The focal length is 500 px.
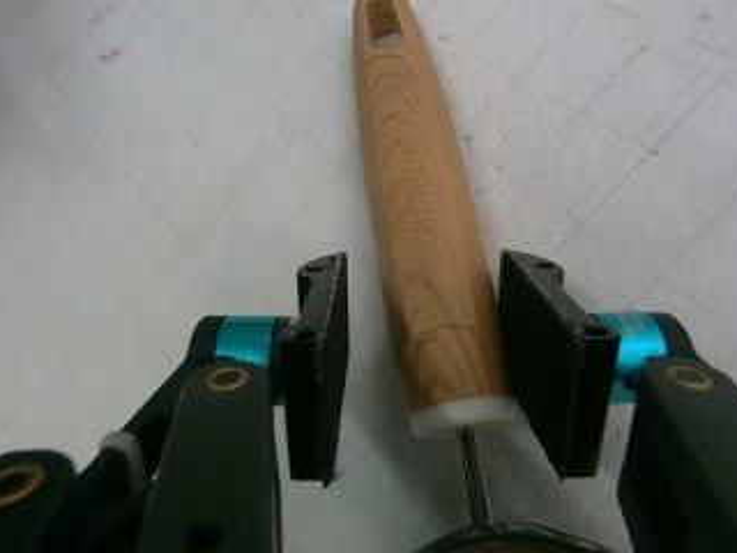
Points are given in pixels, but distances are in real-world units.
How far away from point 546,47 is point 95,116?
154 mm

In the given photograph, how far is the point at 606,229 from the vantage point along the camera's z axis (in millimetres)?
108

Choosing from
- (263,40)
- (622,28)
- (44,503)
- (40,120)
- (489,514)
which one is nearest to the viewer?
(44,503)

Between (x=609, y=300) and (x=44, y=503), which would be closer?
(x=44, y=503)

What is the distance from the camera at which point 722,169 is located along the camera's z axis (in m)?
0.105

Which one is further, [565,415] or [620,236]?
[620,236]

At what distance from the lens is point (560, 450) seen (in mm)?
73

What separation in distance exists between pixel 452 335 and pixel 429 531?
0.040 m

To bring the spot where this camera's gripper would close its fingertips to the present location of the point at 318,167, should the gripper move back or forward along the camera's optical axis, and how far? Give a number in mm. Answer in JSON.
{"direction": "forward", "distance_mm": 27}

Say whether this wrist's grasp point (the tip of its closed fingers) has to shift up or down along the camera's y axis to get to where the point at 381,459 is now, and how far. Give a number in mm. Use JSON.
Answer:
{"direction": "down", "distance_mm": 33}

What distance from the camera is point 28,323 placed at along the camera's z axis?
154 mm

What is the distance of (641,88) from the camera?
117 mm

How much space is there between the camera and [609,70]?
4.78 inches

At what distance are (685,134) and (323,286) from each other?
0.088 meters

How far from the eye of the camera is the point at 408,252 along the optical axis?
0.111 meters

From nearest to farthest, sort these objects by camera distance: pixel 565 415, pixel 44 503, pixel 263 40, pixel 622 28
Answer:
pixel 44 503 < pixel 565 415 < pixel 622 28 < pixel 263 40

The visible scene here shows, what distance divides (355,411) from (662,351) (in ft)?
0.208

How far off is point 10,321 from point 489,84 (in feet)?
0.525

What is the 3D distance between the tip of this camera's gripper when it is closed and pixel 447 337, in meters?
0.015

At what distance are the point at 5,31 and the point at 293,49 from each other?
15.5 centimetres

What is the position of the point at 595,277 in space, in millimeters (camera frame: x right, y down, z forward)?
(48, 0, 105)

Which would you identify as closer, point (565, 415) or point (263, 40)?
point (565, 415)

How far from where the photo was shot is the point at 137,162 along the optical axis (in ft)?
0.538

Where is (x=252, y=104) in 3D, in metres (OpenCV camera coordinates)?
(-0.036, -0.054, 0.157)

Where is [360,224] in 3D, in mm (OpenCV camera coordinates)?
(-2, -13, 128)

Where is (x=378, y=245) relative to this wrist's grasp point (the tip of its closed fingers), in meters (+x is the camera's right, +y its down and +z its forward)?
(-0.007, -0.014, 0.007)

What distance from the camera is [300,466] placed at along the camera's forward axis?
0.238 ft
